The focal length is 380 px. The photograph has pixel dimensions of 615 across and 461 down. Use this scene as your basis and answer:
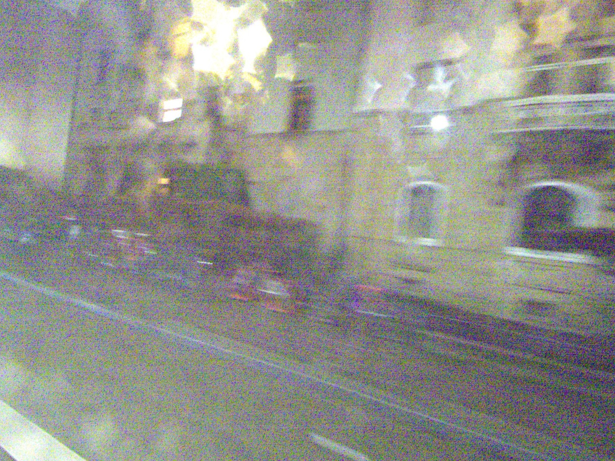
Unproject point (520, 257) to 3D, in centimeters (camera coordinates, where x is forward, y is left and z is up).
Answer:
(1004, -566, -70)

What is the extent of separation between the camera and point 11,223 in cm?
1411

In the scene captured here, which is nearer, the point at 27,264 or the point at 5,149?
the point at 27,264

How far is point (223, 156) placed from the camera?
1512 centimetres

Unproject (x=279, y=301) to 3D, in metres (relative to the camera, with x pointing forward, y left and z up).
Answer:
(7.21, 0.54, -1.30)

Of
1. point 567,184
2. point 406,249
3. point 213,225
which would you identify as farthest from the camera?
point 406,249

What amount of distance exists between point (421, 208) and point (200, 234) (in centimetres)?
748

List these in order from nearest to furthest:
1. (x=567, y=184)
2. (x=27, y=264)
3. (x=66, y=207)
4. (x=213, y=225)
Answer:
(x=213, y=225), (x=27, y=264), (x=567, y=184), (x=66, y=207)

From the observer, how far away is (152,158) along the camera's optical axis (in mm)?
16237

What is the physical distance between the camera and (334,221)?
533 inches

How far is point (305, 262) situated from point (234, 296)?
6.00ft

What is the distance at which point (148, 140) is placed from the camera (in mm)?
16589

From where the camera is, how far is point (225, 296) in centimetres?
785

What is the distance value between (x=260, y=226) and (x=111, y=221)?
4.55m

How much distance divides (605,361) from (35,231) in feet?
50.2

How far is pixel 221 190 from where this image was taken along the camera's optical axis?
1012 centimetres

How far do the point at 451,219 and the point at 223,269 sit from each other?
7064mm

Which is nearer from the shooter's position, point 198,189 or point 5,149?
point 198,189

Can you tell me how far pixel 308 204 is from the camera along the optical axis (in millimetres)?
14235

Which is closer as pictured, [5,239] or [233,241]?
[233,241]

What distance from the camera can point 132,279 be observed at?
29.2ft

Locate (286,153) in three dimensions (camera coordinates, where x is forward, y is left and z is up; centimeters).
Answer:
(1496, 80, 291)

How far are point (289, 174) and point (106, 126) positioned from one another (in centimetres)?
1361
